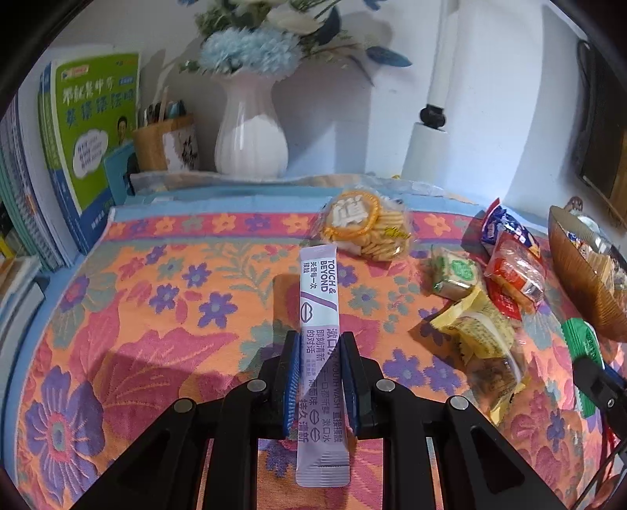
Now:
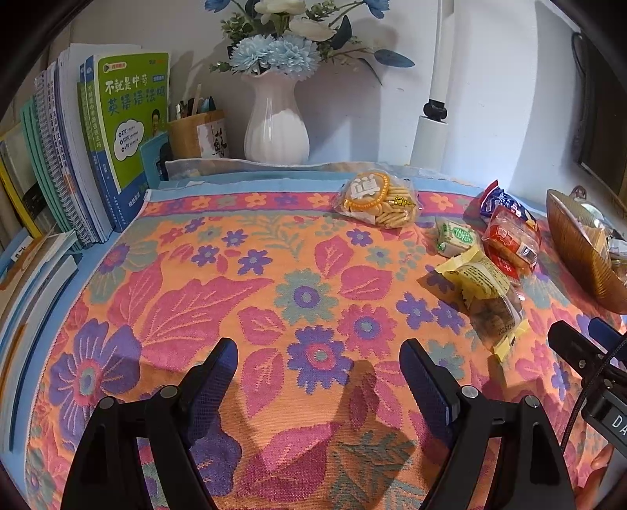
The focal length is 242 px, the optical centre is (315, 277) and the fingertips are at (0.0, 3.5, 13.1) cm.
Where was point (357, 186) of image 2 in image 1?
[341, 210]
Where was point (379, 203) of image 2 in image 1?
[366, 233]
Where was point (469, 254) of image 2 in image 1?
[470, 298]
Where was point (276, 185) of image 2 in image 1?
[247, 204]
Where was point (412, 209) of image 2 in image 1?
[405, 241]
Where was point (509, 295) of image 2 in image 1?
[512, 349]
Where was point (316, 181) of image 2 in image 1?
[294, 198]
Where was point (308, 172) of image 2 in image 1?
[285, 188]
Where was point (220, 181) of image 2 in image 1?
[187, 199]
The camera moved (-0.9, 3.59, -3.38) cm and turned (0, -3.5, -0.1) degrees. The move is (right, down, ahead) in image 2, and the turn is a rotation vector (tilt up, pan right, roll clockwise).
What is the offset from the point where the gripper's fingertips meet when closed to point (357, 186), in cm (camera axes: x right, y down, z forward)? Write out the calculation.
In image 1: (341, 210)
Lens distortion: too large to triangulate
Depth ≈ 23.2 cm
Right of the camera ≈ 4.4 cm
Down from the camera ≈ -9.3 cm
Offset = (right, down, depth) − fingertips = (4.4, -9.3, 23.2) − (0.0, 3.5, 13.1) = (4.4, -12.8, 10.1) cm
Between the fingers? no
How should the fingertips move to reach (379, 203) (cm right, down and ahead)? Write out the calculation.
In image 1: (366, 233)
Lens distortion: too large to triangulate
Depth ≈ 22.2 cm
Right of the camera ≈ 6.2 cm
Down from the camera ≈ -7.1 cm
Offset = (right, down, depth) − fingertips = (6.2, -7.1, 22.2) − (0.0, 3.5, 13.1) = (6.2, -10.6, 9.1) cm
Between the fingers? no
